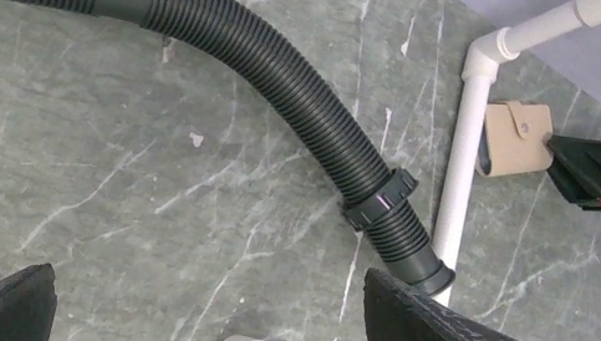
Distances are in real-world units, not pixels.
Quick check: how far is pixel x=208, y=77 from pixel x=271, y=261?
approximately 16.2 cm
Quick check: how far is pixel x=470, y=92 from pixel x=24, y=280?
approximately 53.3 cm
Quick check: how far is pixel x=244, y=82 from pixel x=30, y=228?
approximately 21.2 cm
